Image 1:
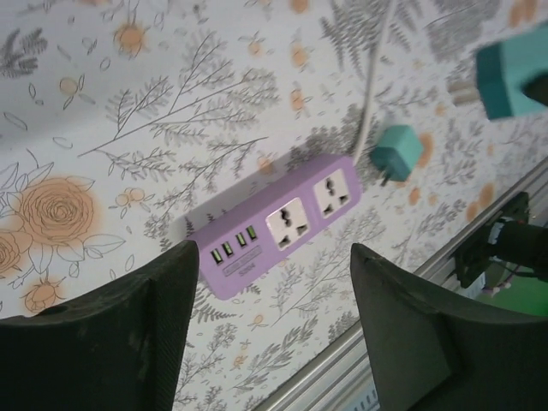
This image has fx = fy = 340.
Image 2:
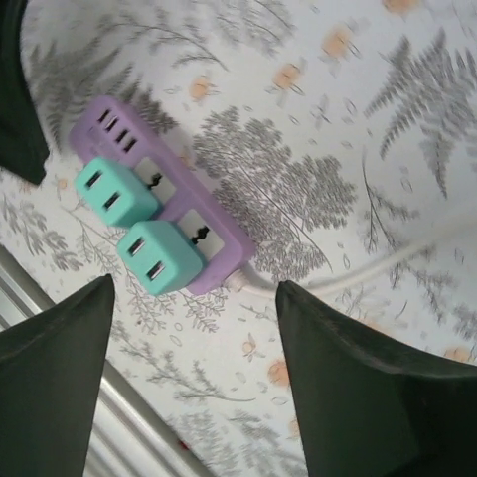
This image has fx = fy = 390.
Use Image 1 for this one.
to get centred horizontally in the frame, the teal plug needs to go left.
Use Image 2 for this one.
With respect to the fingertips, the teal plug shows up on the left side of the frame.
